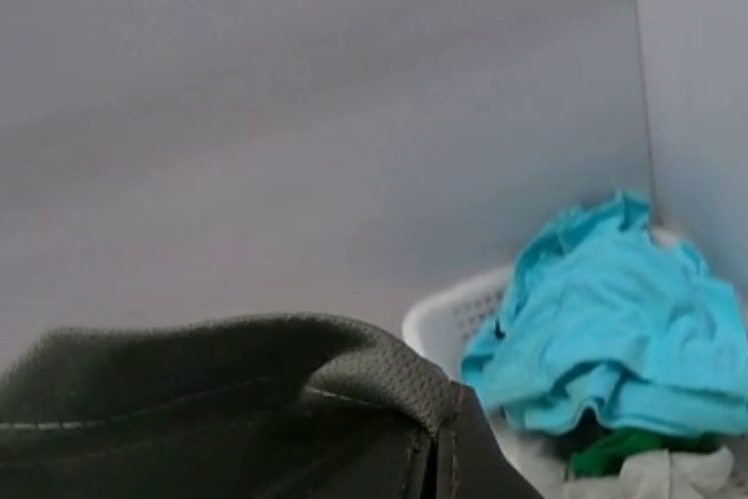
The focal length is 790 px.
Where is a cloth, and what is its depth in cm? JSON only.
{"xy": [617, 326], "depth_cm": 61.5}
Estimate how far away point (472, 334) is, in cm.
74.9
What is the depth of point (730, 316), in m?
0.609
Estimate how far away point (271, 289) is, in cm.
68.4
